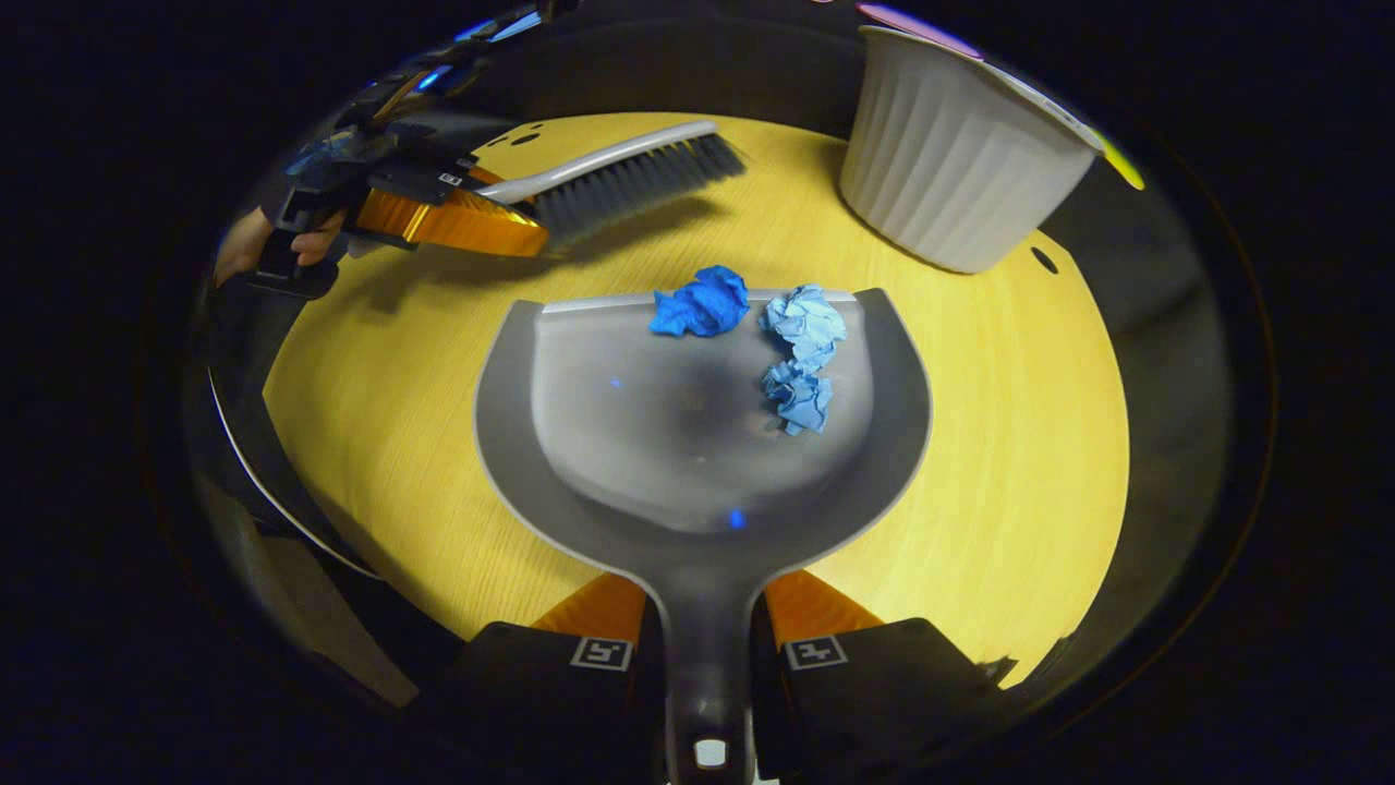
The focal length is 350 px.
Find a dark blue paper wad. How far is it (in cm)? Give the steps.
Pixel: (701, 305)
Opposite edges: (655, 302), (747, 302)
Span in the image = 747 - 655 = 92 px
Real span ≈ 4.8 cm
Depth = focal length * real span / span in the image = 350 * 4.8 / 92 = 18.3 cm
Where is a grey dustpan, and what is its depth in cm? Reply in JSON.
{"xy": [654, 437], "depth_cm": 17.0}
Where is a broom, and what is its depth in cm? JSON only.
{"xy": [621, 179], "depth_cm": 16.3}
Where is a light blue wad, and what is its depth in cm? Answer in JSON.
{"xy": [801, 354], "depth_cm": 16.9}
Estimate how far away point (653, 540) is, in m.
0.137
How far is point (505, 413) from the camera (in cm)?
14.5
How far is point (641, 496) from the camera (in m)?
0.157
